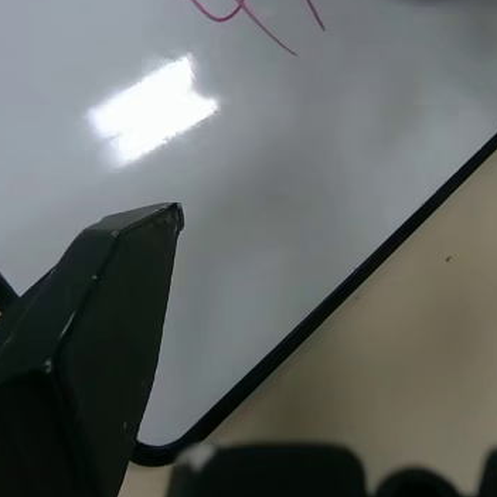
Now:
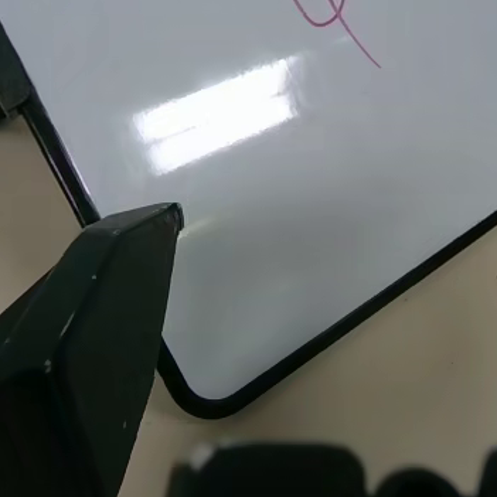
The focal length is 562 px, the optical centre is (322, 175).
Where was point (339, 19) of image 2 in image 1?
[243, 9]
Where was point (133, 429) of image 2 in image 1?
on the gripper
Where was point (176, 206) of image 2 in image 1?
on the gripper
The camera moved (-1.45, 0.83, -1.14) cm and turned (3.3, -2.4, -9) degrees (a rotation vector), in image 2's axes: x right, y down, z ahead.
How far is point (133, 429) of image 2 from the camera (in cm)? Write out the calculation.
Match in image 1: it moves with the camera, so can't triangulate
Depth by eye ≈ 7.8 cm
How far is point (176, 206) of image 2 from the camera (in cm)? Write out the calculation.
Match in image 1: it moves with the camera, so can't triangulate
Depth by eye ≈ 11.1 cm
